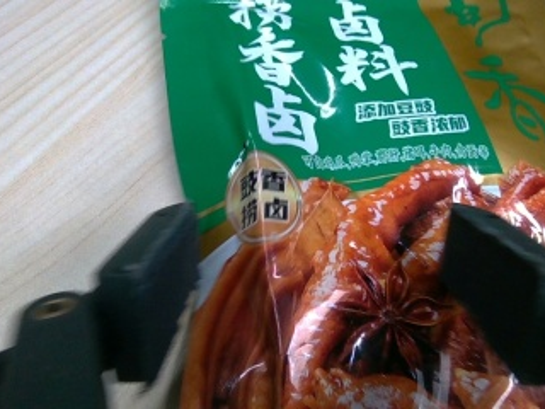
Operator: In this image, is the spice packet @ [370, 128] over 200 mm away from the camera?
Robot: No.
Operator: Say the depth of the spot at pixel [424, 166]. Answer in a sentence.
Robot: Along the camera's viewing axis, the spot at pixel [424, 166] is 110 mm out.
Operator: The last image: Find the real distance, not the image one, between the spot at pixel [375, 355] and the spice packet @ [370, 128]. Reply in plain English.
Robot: Straight-line distance, the spot at pixel [375, 355] to the spice packet @ [370, 128]: 69 mm.
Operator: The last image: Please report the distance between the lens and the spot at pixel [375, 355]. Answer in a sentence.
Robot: The spot at pixel [375, 355] appears at a camera distance of 87 mm.
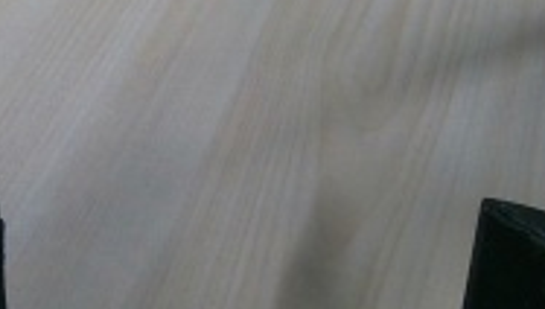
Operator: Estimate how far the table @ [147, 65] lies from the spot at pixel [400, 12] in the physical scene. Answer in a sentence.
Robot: In the real scene, the spot at pixel [400, 12] and the table @ [147, 65] are separated by 82 mm, point to point.
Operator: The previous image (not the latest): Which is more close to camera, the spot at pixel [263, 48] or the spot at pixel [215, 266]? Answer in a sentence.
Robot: Of the spot at pixel [215, 266] and the spot at pixel [263, 48], the one nearer the lens is the spot at pixel [215, 266].
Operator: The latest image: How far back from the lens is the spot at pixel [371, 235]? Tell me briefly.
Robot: The spot at pixel [371, 235] sits 157 mm from the camera.
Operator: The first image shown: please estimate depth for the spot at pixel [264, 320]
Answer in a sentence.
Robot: The scene depth at the spot at pixel [264, 320] is 89 mm.
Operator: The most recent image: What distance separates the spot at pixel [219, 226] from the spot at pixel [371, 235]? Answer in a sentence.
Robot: Measured point to point, the spot at pixel [219, 226] and the spot at pixel [371, 235] are 37 mm apart.
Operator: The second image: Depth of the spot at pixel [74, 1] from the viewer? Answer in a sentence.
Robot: From the lens, the spot at pixel [74, 1] is about 181 mm away.
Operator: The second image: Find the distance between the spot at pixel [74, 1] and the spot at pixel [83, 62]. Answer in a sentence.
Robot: The real-world distance between the spot at pixel [74, 1] and the spot at pixel [83, 62] is approximately 24 mm.
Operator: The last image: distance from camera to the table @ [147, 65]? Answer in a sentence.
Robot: The distance from the camera to the table @ [147, 65] comes out to 173 mm.
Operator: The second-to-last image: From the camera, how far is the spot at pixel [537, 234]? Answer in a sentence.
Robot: The scene depth at the spot at pixel [537, 234] is 94 mm.
